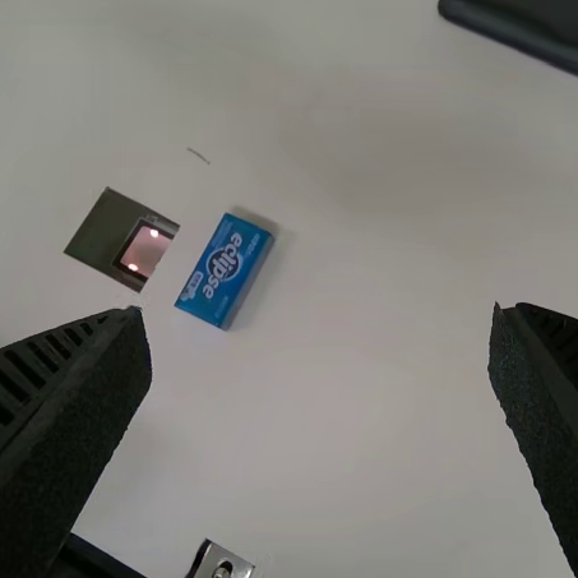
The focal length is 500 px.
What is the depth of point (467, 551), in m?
0.331
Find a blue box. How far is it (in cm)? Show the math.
Pixel: (229, 266)
Endpoints: (200, 317), (252, 223)
Apparent span = √((252 − 200)² + (317 − 223)²) = 107 px
Actual span ≈ 7.6 cm
Distance from the camera = focal length × actual span / apparent span = 500 × 7.6 / 107 = 35.5 cm
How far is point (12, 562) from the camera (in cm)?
6.6
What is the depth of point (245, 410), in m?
0.353
